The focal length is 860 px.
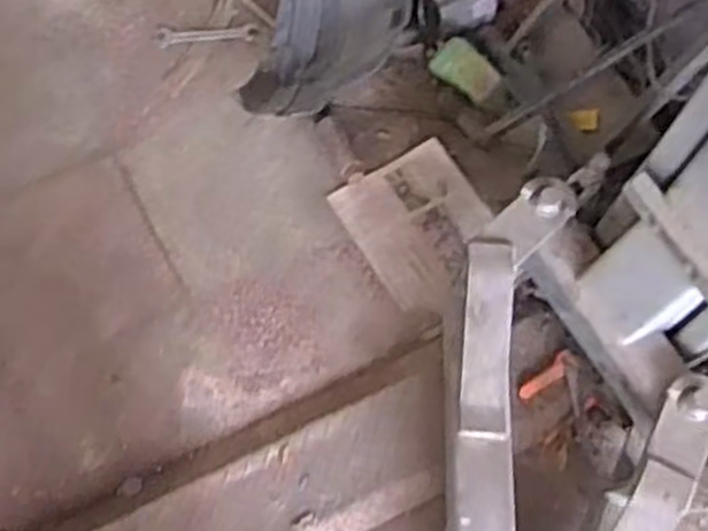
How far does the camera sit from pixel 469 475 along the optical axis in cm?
144.8

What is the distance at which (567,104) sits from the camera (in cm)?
189.2

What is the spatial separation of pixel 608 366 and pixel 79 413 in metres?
0.957

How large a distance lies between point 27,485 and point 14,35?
103.5 centimetres

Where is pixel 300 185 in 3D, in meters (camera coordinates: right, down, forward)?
(-0.114, -0.163, 1.784)

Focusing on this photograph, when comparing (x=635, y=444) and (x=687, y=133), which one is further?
(x=635, y=444)

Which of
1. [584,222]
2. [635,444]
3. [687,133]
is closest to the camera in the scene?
[687,133]

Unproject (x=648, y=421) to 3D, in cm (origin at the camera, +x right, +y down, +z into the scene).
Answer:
(48.2, 26.2, 149.2)

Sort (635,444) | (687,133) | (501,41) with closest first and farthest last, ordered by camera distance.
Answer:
1. (687,133)
2. (635,444)
3. (501,41)

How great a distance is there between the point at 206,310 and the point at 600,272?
720mm

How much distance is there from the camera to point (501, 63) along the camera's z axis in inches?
74.20

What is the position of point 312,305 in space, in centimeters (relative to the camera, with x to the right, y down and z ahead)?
(-8.6, 8.0, 169.5)

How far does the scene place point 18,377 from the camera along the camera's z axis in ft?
5.259

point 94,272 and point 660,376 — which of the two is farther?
point 94,272

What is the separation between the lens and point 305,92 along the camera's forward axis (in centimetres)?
189.1

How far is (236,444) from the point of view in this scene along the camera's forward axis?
1557mm

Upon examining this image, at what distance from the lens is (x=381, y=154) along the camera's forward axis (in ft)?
6.002

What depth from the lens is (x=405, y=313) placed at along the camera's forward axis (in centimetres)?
168.0

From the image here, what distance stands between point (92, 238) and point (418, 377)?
0.721m

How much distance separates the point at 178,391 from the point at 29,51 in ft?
2.892

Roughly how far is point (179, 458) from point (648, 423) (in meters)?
0.811

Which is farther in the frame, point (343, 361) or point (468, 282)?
point (343, 361)

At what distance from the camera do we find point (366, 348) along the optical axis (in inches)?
65.26
